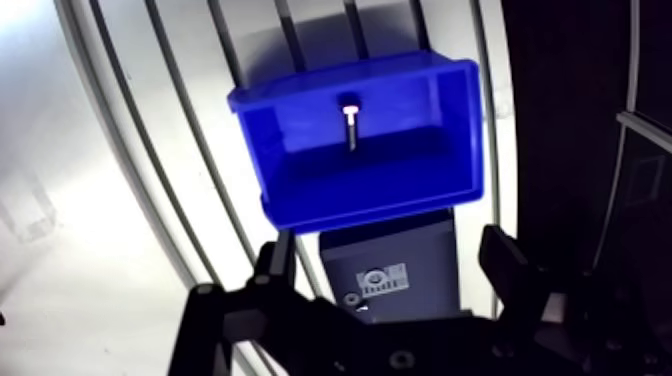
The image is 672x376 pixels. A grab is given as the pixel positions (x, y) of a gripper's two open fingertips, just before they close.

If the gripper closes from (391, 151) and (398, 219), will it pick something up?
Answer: Yes

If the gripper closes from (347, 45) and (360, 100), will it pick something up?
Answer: Yes

